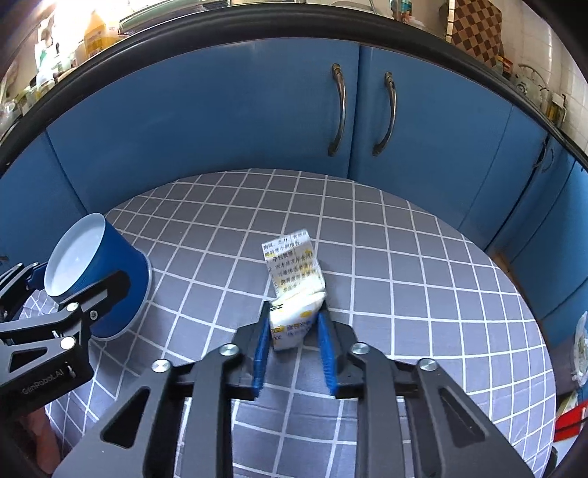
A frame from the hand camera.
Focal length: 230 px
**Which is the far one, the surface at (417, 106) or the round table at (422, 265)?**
surface at (417, 106)

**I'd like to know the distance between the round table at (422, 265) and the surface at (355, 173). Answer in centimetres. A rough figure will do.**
19

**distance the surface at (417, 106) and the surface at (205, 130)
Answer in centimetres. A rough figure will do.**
27

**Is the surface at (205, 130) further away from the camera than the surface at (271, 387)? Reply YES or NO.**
YES

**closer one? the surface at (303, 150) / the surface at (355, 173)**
surface at (303, 150)

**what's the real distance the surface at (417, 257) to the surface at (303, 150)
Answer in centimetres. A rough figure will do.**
18

